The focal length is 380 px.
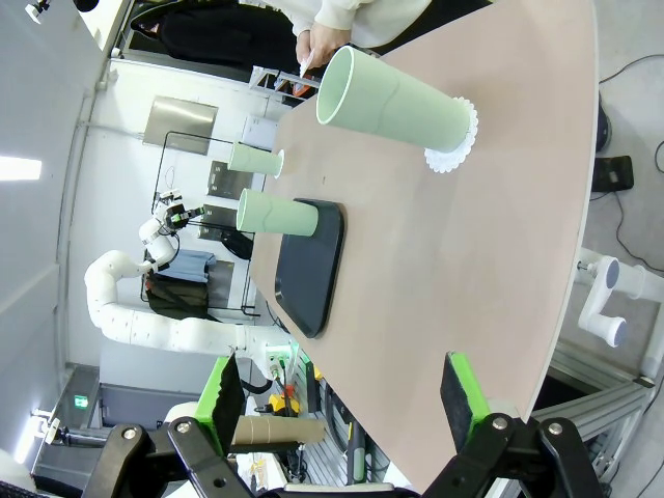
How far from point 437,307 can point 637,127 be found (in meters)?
1.05

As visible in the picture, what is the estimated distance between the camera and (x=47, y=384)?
3394mm

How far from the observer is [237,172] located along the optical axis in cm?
438.8

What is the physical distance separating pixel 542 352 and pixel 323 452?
80.4 cm

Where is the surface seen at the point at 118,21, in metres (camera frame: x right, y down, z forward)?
(-2.657, -2.972, 3.439)

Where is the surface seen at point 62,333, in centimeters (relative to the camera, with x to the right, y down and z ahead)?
(-339.1, 90.4, 380.9)

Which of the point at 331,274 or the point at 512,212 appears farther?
the point at 331,274

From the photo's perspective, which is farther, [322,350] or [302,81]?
[302,81]

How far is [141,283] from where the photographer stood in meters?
4.29

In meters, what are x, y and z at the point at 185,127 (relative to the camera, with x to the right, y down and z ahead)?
(-1.765, -1.599, 4.064)

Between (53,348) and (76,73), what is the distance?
3.18 meters

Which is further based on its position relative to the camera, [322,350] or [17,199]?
[17,199]

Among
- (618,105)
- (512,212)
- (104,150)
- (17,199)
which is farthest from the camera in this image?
(104,150)

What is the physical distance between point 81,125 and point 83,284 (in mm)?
1935

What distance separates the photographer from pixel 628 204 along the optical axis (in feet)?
2.92

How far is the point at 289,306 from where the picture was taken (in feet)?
2.84

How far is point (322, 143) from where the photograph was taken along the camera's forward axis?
0.84 metres

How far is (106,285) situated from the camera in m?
1.09

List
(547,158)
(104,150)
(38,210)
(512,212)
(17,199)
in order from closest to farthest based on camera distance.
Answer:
(547,158), (512,212), (17,199), (38,210), (104,150)

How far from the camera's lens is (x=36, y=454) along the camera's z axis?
261.6 centimetres

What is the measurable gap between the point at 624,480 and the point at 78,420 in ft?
19.00

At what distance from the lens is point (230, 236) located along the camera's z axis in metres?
4.50
